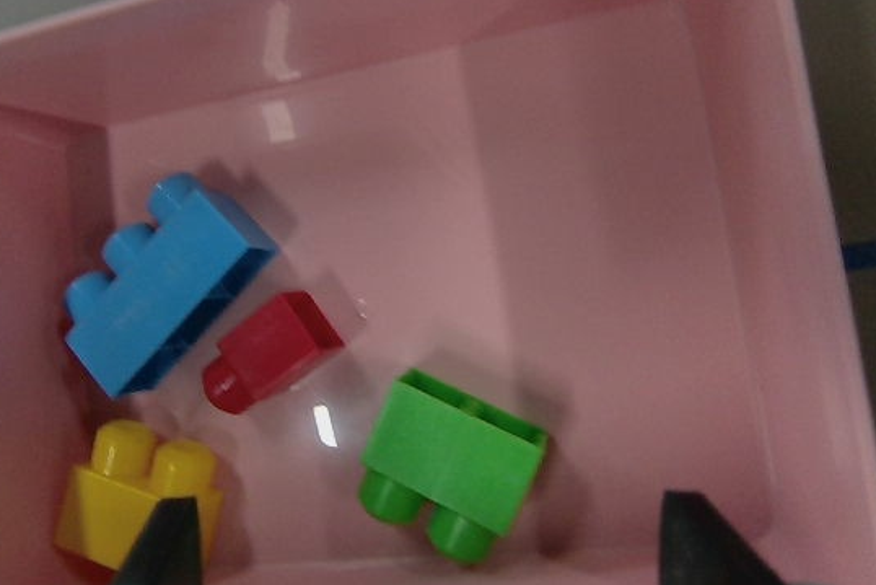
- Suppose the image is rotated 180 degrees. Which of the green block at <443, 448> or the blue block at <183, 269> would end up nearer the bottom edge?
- The blue block.
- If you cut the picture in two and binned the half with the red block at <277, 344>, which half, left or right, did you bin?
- Left.
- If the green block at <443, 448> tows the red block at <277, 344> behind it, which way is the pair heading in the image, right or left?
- Right.
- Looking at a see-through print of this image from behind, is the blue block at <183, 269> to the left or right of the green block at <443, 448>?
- Right.
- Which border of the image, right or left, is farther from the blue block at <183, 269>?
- Right.
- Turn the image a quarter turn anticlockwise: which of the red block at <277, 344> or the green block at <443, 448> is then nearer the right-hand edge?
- The green block.
